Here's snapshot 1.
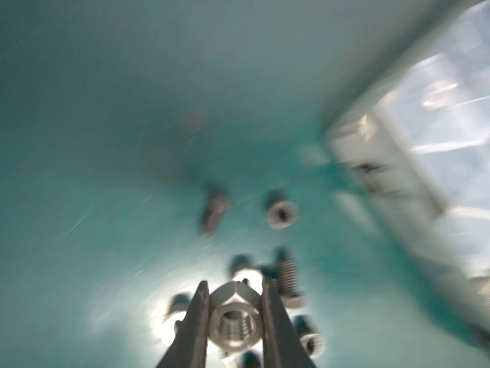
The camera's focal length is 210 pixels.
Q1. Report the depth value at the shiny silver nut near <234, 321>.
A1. About 84mm.

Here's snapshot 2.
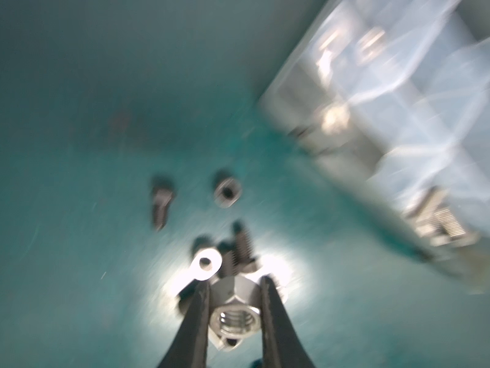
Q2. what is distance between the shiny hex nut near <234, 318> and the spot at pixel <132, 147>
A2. About 141mm.

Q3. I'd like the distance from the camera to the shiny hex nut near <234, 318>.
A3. About 91mm.

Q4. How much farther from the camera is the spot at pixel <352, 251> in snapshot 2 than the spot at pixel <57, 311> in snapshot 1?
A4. 91mm.

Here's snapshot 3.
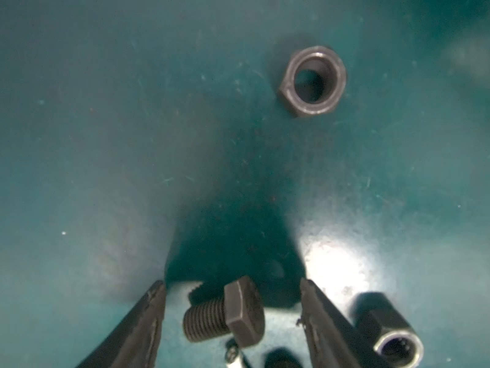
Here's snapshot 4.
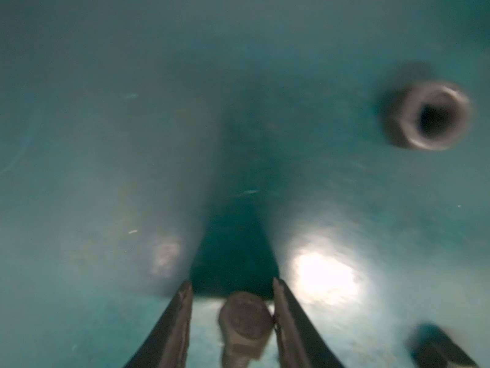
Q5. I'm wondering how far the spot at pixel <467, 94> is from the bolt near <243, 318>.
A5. About 118mm.

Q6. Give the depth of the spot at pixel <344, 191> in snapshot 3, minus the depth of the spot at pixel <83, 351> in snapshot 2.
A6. -80mm.

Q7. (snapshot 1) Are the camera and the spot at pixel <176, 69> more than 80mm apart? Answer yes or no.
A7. Yes.

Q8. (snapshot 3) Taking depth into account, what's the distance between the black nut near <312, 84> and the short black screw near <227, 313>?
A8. About 89mm.

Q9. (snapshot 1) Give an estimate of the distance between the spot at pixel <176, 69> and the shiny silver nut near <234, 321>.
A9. About 169mm.

